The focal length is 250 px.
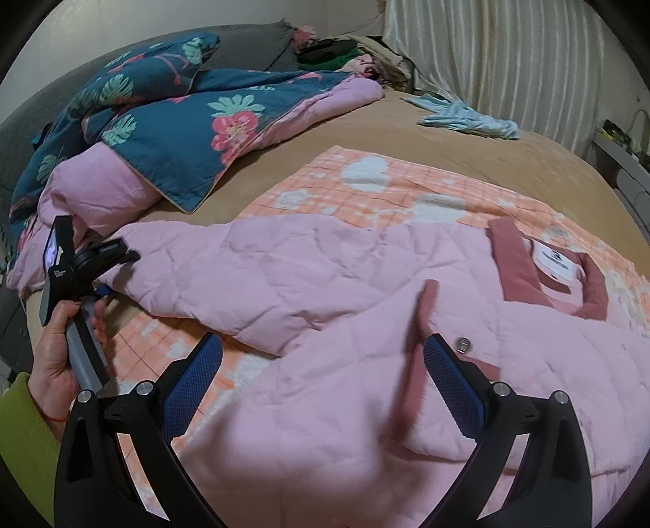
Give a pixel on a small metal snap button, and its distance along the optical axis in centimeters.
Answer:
(463,345), 16.3 centimeters

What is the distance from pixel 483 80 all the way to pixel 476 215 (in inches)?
90.59

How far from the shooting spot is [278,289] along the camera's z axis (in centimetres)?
22.2

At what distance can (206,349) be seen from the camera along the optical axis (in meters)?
0.093

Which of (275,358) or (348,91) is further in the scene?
(348,91)

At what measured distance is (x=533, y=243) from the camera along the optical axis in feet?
0.847

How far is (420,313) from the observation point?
187 mm

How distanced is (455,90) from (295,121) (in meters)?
2.122

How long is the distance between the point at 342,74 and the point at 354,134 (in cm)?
63.1

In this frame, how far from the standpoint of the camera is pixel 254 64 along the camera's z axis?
1150 mm

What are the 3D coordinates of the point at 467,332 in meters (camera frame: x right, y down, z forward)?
(0.116, 0.053, 0.171)

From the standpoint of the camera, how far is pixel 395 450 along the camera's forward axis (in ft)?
0.442

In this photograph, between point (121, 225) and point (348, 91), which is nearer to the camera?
point (121, 225)

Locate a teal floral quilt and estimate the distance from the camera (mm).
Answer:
[163,121], 386 mm

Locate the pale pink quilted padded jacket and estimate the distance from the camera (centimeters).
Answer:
[366,292], 23.1 centimeters

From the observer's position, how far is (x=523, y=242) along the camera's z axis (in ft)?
0.830

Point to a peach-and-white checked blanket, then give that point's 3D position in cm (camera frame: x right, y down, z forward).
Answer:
(390, 182), at (12.2, -15.2, 42.1)

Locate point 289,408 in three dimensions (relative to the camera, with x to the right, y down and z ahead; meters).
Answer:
(-0.025, 0.103, 0.158)

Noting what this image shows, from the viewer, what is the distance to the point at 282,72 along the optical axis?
2.614 feet

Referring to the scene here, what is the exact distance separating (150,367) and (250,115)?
1.757 ft

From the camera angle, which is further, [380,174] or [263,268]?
[380,174]

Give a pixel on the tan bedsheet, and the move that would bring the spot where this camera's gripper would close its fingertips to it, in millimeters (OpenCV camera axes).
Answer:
(406, 121), offset (300, -558, 623)
